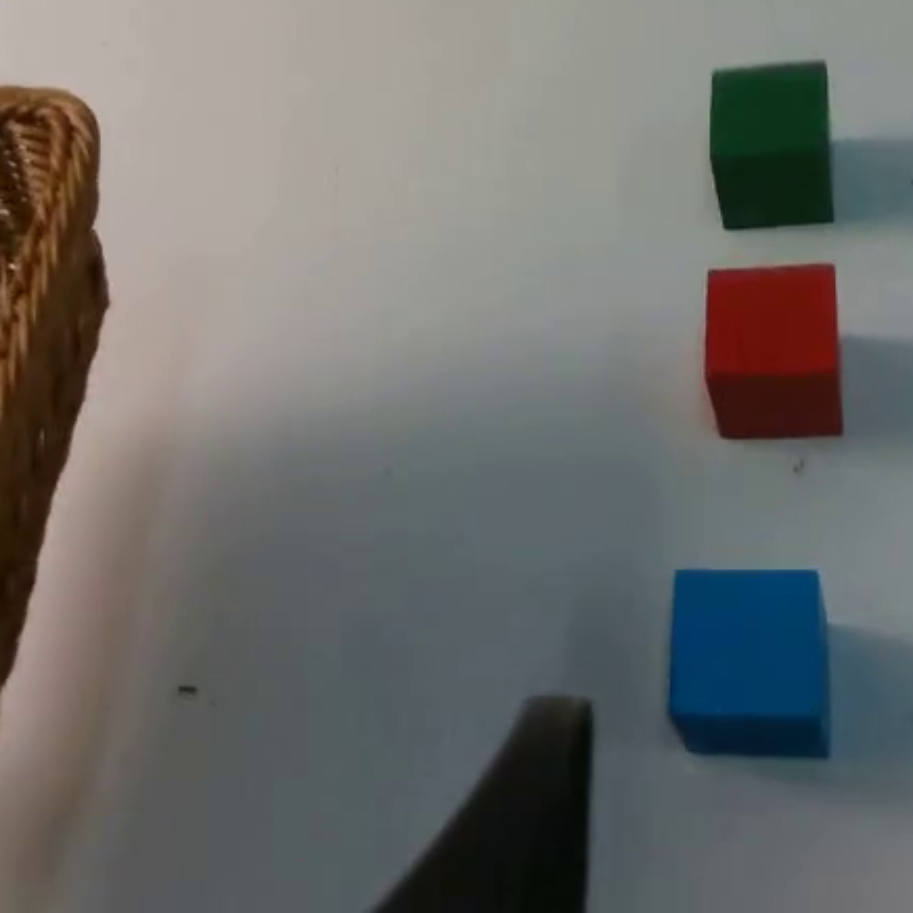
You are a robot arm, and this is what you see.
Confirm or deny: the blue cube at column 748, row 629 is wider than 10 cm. No.
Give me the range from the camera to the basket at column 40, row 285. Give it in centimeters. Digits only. 40.9
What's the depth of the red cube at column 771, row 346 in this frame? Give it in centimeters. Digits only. 46.5
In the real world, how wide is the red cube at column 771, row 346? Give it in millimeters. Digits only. 48
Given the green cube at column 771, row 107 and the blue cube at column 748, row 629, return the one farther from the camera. green cube
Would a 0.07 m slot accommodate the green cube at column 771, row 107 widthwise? Yes.
